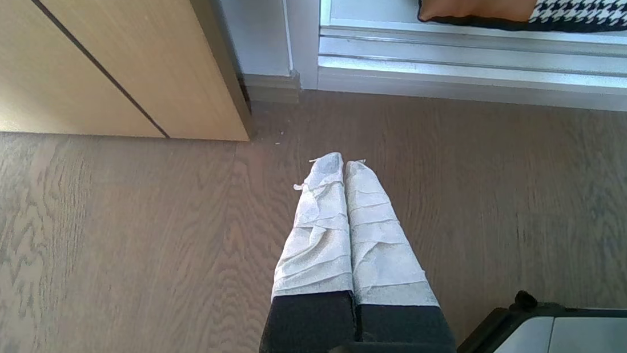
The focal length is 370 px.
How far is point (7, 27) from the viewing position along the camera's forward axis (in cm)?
40.2

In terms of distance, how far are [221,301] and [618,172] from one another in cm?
79.6

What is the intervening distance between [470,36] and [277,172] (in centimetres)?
45.7

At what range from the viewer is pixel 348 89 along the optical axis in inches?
30.05

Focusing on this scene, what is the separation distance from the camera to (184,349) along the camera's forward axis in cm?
62.0

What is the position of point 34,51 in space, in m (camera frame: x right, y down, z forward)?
(-0.339, -0.152, 0.443)

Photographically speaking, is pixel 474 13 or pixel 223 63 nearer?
pixel 223 63

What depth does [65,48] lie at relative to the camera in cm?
43.5

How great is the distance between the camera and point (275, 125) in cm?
74.5

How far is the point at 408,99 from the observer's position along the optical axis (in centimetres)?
76.9

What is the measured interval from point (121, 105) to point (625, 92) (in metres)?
0.910

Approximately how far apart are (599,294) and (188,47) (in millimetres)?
785

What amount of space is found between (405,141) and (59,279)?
69.3 cm

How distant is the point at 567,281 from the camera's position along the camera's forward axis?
669mm

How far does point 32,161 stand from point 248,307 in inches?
19.93

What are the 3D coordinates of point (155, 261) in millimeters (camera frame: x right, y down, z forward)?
(-285, 155, 660)

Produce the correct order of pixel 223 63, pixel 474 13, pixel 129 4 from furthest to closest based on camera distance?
pixel 474 13 > pixel 223 63 > pixel 129 4

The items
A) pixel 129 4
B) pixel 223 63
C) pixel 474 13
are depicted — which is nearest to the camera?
pixel 129 4

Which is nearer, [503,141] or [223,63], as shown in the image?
[223,63]

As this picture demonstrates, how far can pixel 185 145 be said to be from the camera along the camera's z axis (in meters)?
0.725

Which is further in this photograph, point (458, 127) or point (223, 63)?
point (458, 127)

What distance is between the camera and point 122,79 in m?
0.500

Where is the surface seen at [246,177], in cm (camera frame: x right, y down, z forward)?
(-12.8, 0.2, 71.1)
